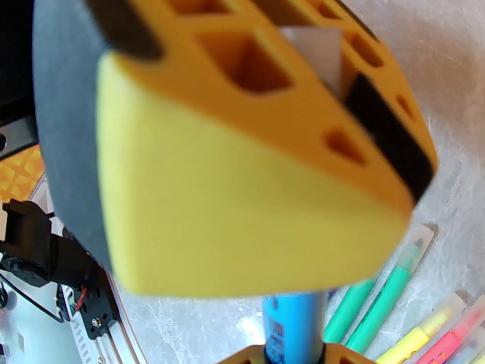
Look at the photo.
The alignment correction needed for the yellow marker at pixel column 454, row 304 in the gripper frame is 12.1 cm right and 9.0 cm down.
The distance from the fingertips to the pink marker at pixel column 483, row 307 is 18.4 cm.
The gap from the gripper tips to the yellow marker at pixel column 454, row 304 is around 17.5 cm.
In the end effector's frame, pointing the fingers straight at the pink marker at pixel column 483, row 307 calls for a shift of 14.3 cm right and 8.7 cm down.
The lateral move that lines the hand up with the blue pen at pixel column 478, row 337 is 13.9 cm right.
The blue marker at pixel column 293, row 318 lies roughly 3.0 cm from the fingertips.
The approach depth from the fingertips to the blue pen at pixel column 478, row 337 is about 6.2 cm.
